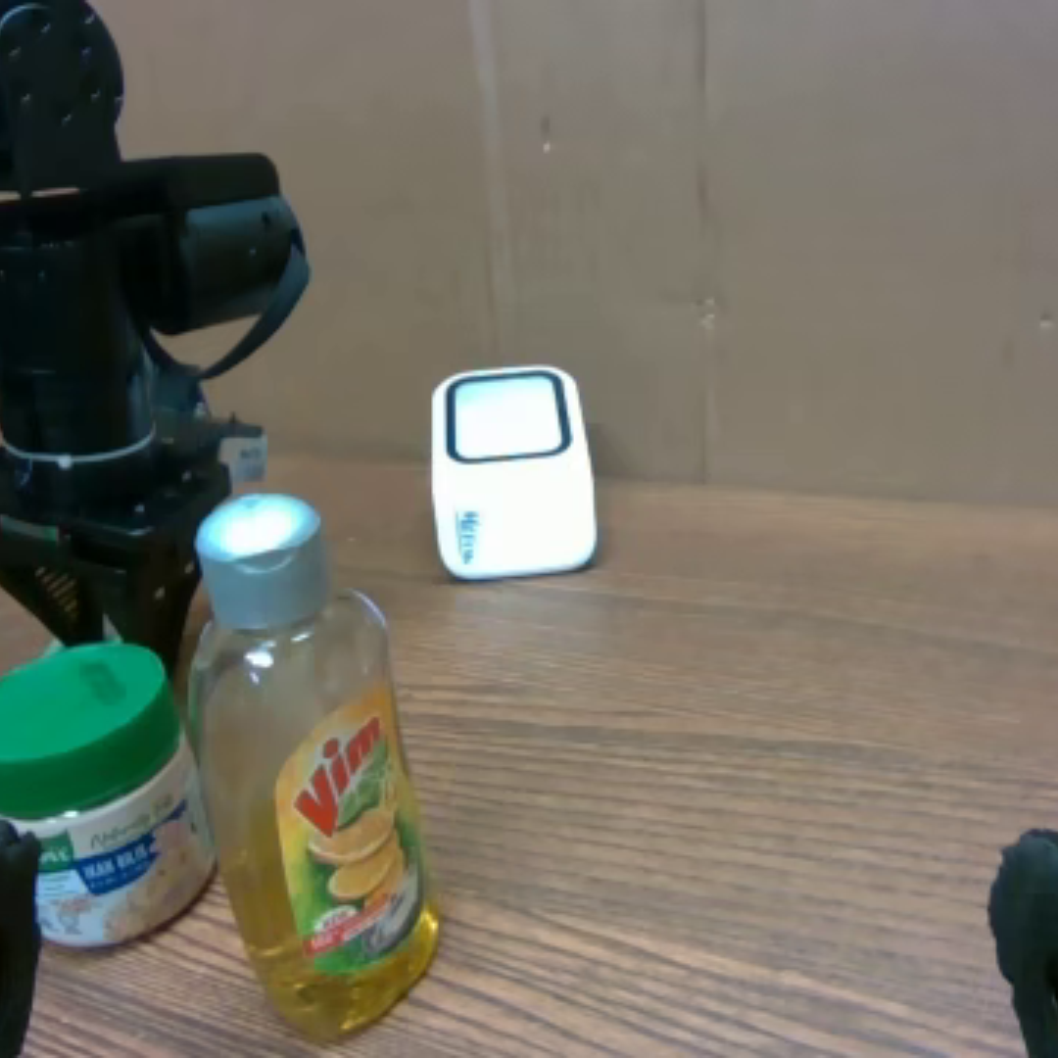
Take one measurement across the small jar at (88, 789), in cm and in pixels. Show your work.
Actual span ≈ 10.0 cm
Edges: (45, 660), (137, 936)
Span in the image = √((137 - 45)² + (936 - 660)²) = 291 px
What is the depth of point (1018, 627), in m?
0.459
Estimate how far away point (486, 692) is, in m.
0.447
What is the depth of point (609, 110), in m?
0.571
